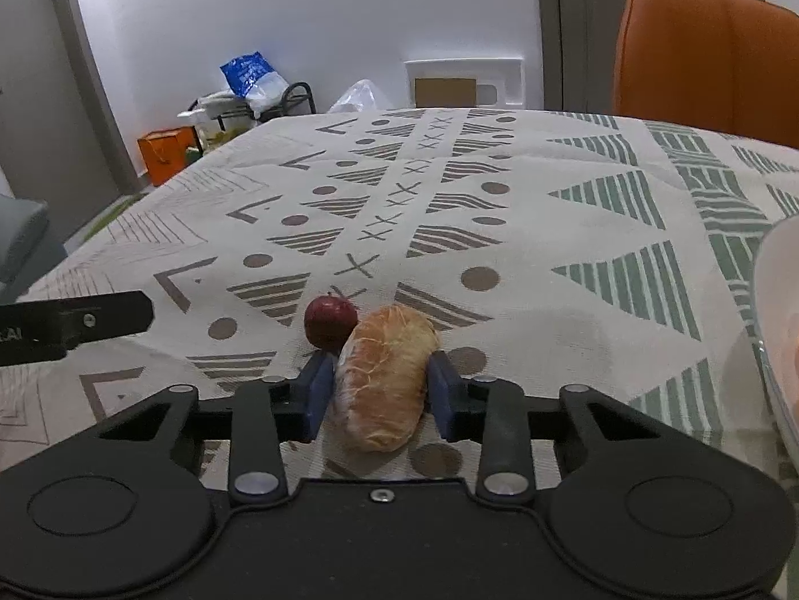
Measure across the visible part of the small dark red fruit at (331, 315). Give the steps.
Real span ~ 2.6 cm
Edge pixels: (312, 346), (343, 297)
Span in the image = sqrt((343 - 312)**2 + (346 - 297)**2) = 58 px
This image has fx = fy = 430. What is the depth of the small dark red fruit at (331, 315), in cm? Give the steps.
Depth = focal length * real span / span in the image = 430 * 2.6 / 58 = 19.3 cm
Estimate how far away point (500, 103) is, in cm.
151.3
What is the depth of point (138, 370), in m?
0.197
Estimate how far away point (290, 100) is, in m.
1.784
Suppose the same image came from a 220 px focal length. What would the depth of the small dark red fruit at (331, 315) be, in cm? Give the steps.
Depth = focal length * real span / span in the image = 220 * 2.6 / 58 = 9.9 cm
